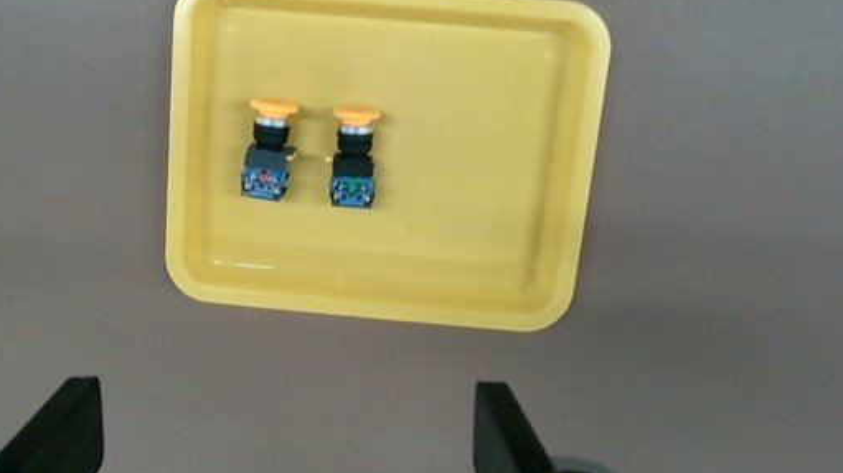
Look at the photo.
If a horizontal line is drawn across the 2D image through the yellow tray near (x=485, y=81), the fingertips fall below it.
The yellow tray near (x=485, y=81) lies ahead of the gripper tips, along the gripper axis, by 363 millimetres.
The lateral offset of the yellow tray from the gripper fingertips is 134 millimetres to the right.
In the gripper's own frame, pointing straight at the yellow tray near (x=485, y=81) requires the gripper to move up.
